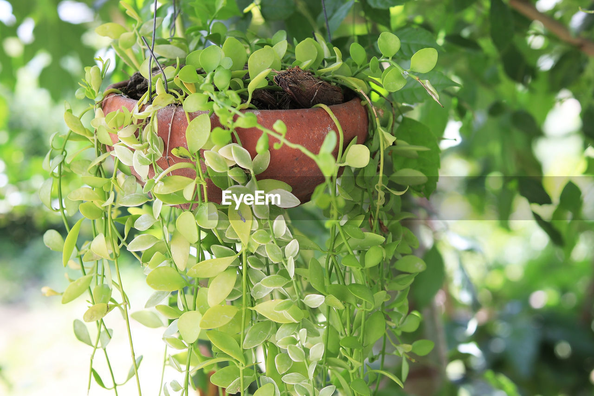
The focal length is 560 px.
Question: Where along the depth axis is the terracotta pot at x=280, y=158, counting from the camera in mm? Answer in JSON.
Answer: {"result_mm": 465}

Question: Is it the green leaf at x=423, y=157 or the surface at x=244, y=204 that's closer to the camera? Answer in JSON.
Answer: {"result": "surface at x=244, y=204"}

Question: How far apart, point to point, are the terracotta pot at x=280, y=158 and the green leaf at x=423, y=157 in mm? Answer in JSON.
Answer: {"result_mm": 184}

